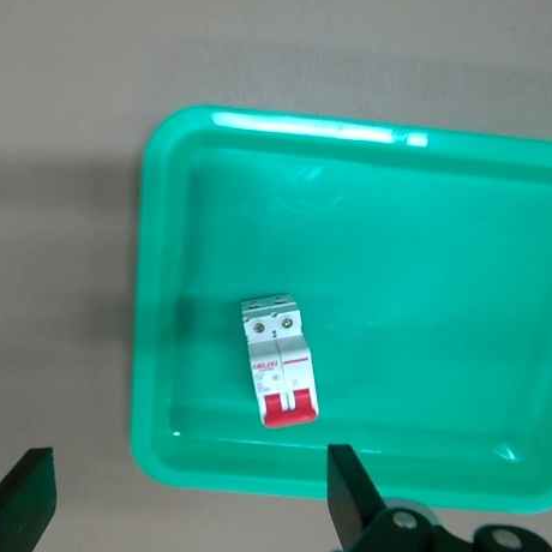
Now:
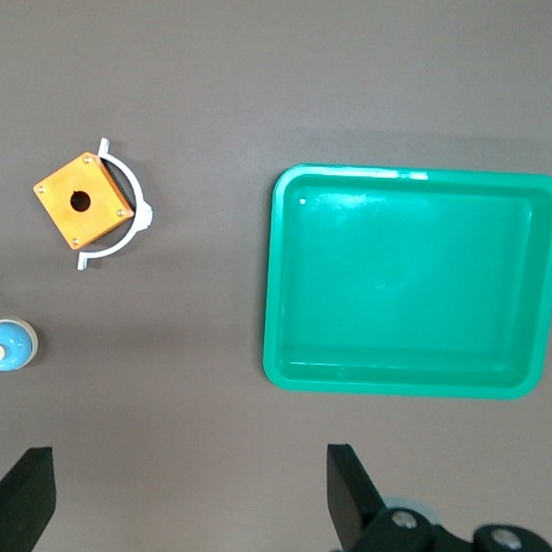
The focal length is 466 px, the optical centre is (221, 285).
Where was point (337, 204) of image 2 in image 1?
[270, 183]
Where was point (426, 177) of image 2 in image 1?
[430, 143]
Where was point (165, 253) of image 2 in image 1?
out of view
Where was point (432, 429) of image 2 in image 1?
hidden
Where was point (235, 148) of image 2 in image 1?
[87, 68]
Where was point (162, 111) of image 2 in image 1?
out of view
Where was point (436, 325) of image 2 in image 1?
[421, 390]
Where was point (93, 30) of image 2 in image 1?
out of view
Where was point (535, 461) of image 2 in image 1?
out of view
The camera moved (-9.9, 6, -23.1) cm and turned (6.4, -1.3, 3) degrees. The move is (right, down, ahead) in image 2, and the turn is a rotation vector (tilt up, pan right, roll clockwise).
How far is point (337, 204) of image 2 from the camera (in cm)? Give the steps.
In image 1: (270, 183)
Lens distortion: small
Corrected for the turn = (270, 183) rotated by (-6.4, 1.3, -3) degrees = (276, 234)
Disparity in x = 276 - 337 = -61 px
Pixels from centre = 276 - 221 = 55 px
Depth = (focal length × move right - pixels from centre × move ahead) / disparity = (466 × (-9.9) - 55 × (-23.1)) / (-61) = (-4613.4 - (-1270.5)) / (-61) = -3342.9 / (-61) = 54.8 cm
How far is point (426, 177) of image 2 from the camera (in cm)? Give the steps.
In image 1: (430, 143)
Lens distortion: small
Corrected for the turn = (430, 143) rotated by (-6.4, 1.3, -3) degrees = (430, 186)
Disparity in y = 186 - 177 = 9 px, too small to triangulate
Depth by eye ≈ 51.2 cm
